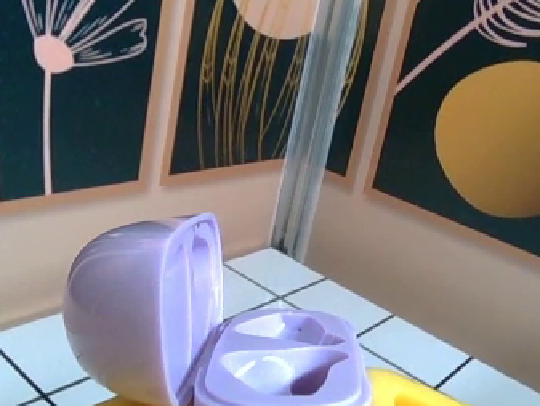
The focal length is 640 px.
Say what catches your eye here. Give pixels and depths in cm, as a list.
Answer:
- upright lilac charging case [279, 405]: 6.6 cm

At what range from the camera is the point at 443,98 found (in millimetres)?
756

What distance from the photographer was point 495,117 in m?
0.718

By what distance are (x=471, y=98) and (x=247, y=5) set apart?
281 millimetres

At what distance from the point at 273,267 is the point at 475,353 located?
0.266 meters

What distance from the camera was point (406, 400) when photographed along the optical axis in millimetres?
81

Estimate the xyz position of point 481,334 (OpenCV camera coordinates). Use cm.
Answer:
(25.4, 15.7, 76.3)

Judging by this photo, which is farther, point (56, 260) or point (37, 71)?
point (56, 260)

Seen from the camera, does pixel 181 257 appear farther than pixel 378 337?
No

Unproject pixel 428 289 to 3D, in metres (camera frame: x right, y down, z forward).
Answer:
(0.200, 0.108, 0.801)

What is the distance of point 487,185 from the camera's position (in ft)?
2.414

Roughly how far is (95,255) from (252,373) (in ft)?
0.075

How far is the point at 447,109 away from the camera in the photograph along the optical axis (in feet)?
2.473

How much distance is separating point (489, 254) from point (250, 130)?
325 millimetres

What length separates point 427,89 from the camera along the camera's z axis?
0.767m

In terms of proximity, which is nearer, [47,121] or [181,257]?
[181,257]

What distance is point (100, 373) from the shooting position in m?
0.072

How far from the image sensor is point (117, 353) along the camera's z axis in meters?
0.070
